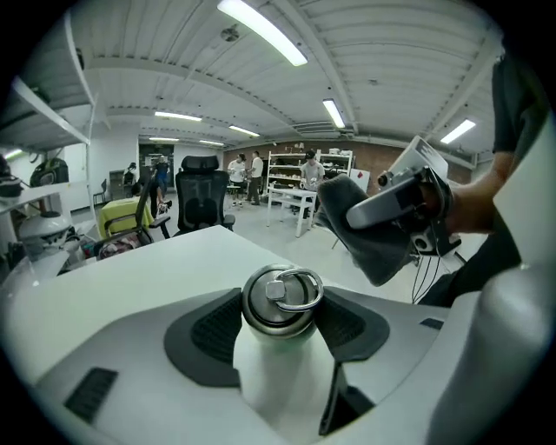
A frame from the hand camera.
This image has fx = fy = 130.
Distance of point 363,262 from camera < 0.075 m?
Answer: nope
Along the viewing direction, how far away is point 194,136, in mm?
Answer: 4628 mm
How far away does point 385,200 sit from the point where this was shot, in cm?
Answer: 10.6 cm
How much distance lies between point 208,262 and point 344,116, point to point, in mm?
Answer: 4220 mm
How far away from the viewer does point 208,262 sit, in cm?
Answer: 30.3 cm
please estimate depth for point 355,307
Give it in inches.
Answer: 2.7 in
